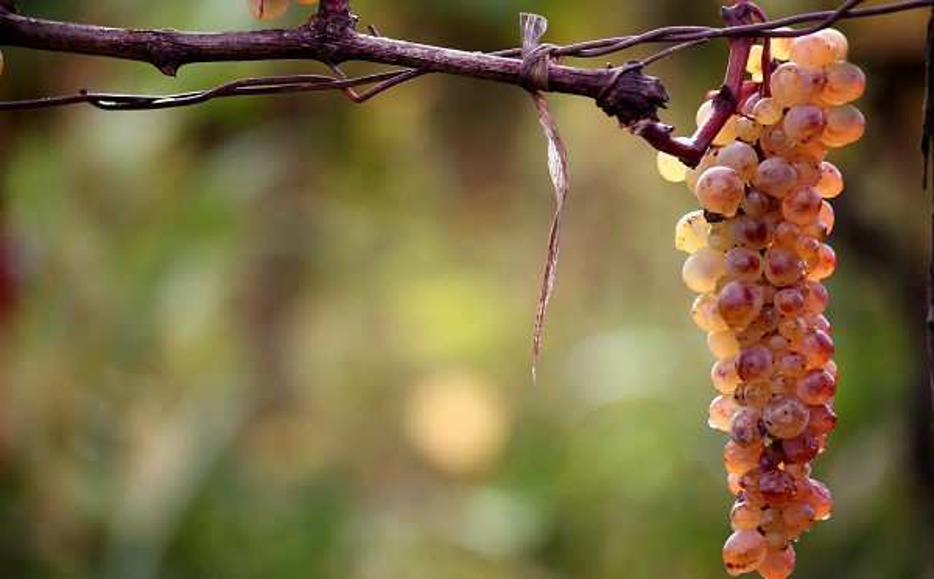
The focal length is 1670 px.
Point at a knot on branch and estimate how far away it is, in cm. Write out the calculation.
Location: (534, 53)
Edges: (533, 14), (536, 89)
Apparent size = √((536 - 533)² + (89 - 14)²) = 75 px
Real size ≈ 2.6 cm
Distance from the camera = focal length × real size / apparent size = 1670 × 2.6 / 75 = 57.9 cm
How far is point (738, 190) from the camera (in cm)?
58.1
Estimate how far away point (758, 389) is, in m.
0.599
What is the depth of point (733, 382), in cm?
61.2
